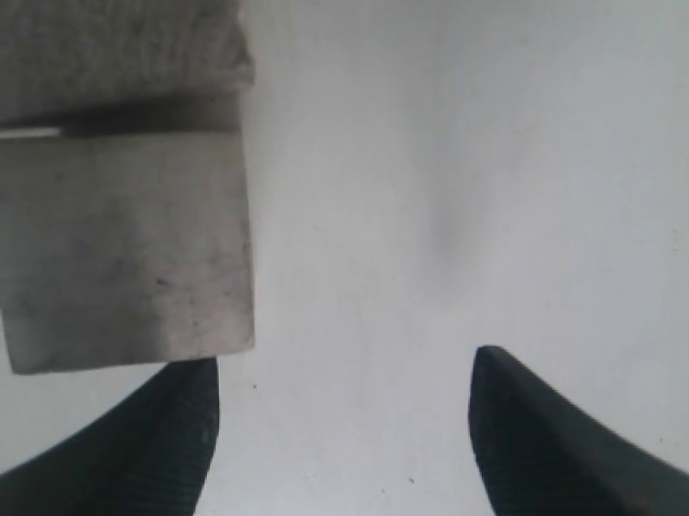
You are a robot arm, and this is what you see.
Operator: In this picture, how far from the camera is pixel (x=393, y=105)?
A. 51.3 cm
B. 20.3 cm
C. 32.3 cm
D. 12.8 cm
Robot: D.
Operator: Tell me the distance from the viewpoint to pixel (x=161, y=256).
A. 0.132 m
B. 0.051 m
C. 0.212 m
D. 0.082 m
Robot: D.
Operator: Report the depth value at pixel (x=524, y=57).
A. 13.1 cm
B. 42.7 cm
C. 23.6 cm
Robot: A.
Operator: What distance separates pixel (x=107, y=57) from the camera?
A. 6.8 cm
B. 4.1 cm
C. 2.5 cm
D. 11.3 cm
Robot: A.
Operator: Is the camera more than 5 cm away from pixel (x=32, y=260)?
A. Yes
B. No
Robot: A.
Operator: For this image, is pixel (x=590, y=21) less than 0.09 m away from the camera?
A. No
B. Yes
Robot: A.
